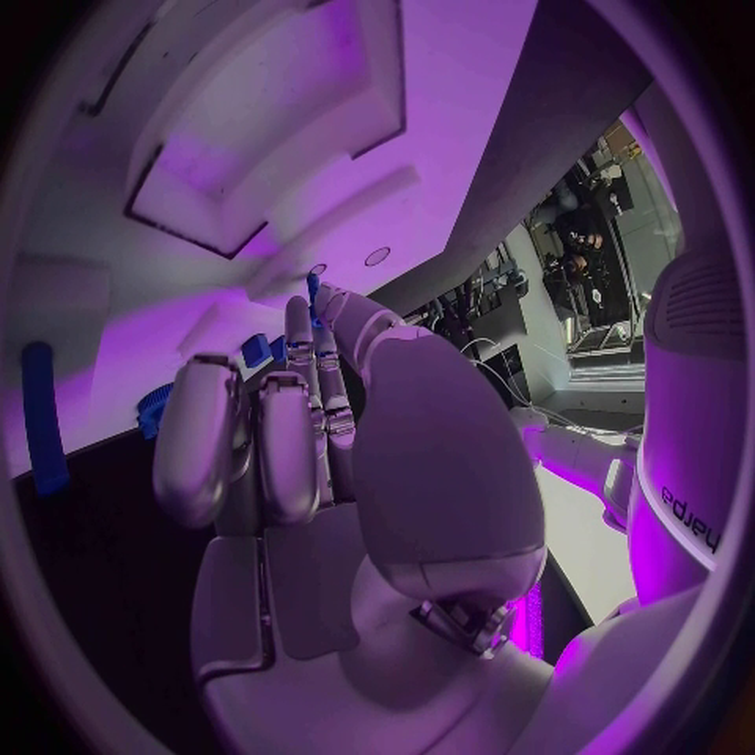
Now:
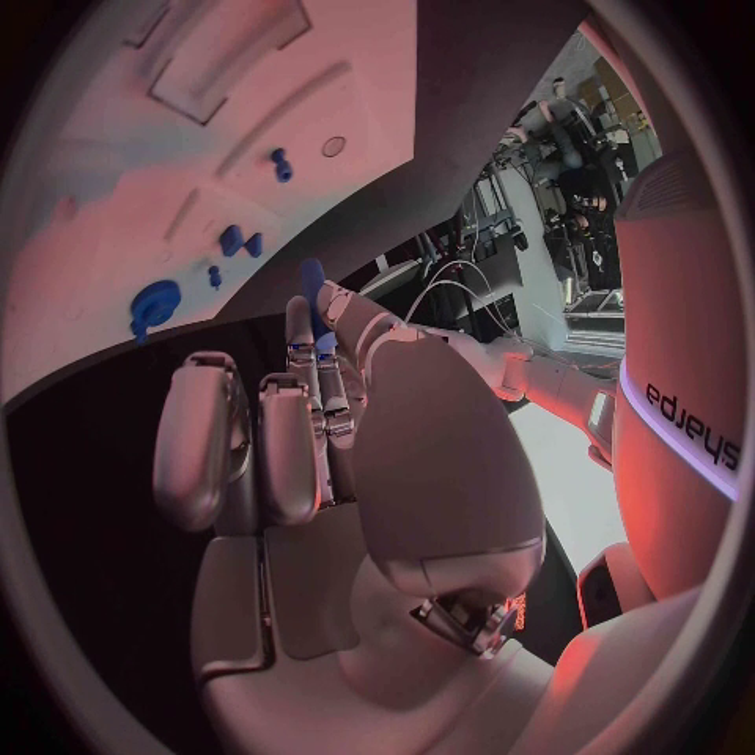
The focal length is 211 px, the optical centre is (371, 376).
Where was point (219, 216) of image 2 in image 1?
[242, 327]
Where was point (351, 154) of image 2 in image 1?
[391, 261]
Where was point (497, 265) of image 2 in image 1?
[502, 316]
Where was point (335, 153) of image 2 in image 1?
[377, 262]
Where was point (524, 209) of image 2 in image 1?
[524, 257]
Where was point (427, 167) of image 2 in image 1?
[450, 254]
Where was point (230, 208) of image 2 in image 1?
[257, 321]
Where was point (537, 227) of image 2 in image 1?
[536, 271]
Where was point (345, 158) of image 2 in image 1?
[385, 264]
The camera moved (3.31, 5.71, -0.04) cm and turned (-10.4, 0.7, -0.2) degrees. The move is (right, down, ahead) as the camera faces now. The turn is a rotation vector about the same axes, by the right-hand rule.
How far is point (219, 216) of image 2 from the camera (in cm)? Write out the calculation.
In image 1: (242, 327)
Lens distortion: too large to triangulate
Estimated depth ≈ 13.6 cm
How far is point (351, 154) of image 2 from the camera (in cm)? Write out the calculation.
In image 1: (391, 261)
Lens distortion: too large to triangulate
Estimated depth ≈ 16.2 cm
